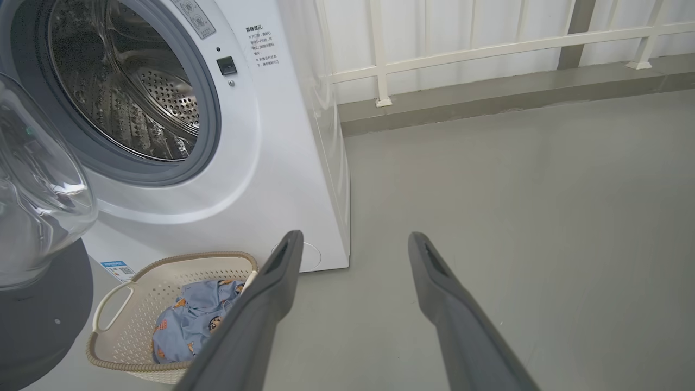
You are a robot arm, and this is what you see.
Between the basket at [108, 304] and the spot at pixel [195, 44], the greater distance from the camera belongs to the basket at [108, 304].
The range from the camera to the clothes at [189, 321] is 18 inches.
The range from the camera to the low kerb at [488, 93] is 40 inches.
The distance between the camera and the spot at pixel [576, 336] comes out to 16 inches.
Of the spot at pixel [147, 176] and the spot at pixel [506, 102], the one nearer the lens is the spot at pixel [147, 176].
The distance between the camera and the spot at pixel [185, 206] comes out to 19 inches.
